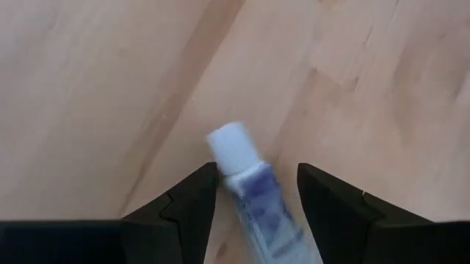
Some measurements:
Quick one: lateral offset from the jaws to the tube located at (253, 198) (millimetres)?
Left by 3 millimeters.
